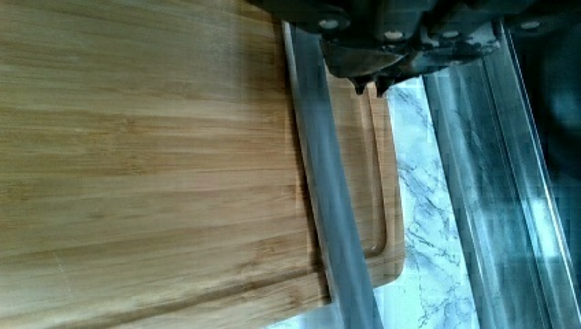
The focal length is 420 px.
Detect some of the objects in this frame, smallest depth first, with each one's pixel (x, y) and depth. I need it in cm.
- wooden cutting board: [152, 173]; 15.1 cm
- gray metal bar: [350, 281]; 17.8 cm
- gray metal bar: [517, 255]; 30.0 cm

